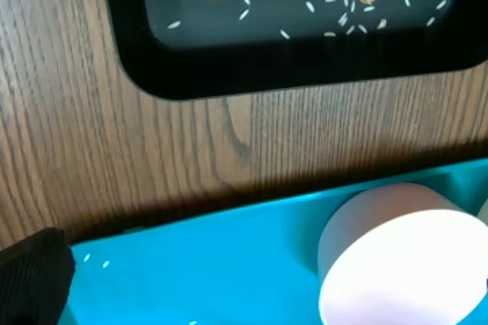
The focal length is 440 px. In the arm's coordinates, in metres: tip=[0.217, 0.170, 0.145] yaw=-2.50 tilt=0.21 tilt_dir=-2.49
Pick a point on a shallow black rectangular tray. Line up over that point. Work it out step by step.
Shallow black rectangular tray: pixel (224, 57)
Spot straight below the gripper: (219, 37)
Offset right in the image ≈ 0.001 m
Offset up in the image ≈ -0.010 m
Image right, in the arm's axes = (cos(yaw), sin(yaw)) = (cos(-2.50), sin(-2.50)) = (-0.801, -0.598)
Image up, in the arm's axes = (-sin(yaw), cos(yaw)) = (0.598, -0.801)
Move = offset right * image right + offset up * image up = 0.001 * (-0.801, -0.598) + (-0.010) * (0.598, -0.801) = (-0.007, 0.007) m
New position = tip + move = (0.217, 0.170) + (-0.007, 0.007) = (0.210, 0.177) m
Length of the move = sqrt((-0.007)^2 + 0.007^2) = 0.010 m
Lined up before moving (within 0.02 m)? 0.010 < 0.02, so yes
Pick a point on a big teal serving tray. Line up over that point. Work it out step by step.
Big teal serving tray: pixel (206, 276)
Spot straight below the gripper: (219, 37)
Offset right in the image ≈ -0.017 m
Offset up in the image ≈ -0.170 m
Image right, in the arm's axes = (cos(yaw), sin(yaw)) = (cos(-2.50), sin(-2.50)) = (-0.801, -0.598)
Image up, in the arm's axes = (-sin(yaw), cos(yaw)) = (0.598, -0.801)
Move = offset right * image right + offset up * image up = -0.017 * (-0.801, -0.598) + (-0.170) * (0.598, -0.801) = (-0.088, 0.146) m
New position = tip + move = (0.217, 0.170) + (-0.088, 0.146) = (0.129, 0.316) m
Length of the move = sqrt((-0.088)^2 + 0.146^2) = 0.170 m
Lined up before moving (within 0.02 m)? 0.170 >= 0.02, so no
